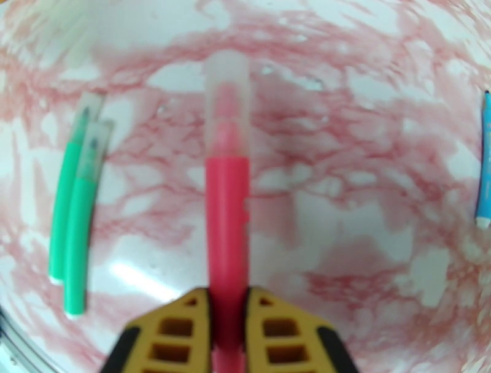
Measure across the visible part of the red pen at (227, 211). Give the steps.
Actual size ≈ 1.4 cm
Edge pixels: (206, 211), (248, 211)
Size in the image = 248 − 206 = 42 px
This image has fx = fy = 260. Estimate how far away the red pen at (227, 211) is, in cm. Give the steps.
Distance = focal length × actual size / size in the image = 260 × 1.4 / 42 = 8.7 cm
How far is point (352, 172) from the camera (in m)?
0.134
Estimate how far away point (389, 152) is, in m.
0.133
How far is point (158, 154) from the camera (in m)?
0.147
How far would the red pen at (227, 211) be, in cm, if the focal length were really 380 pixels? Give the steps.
Distance = focal length × actual size / size in the image = 380 × 1.4 / 42 = 12.7 cm
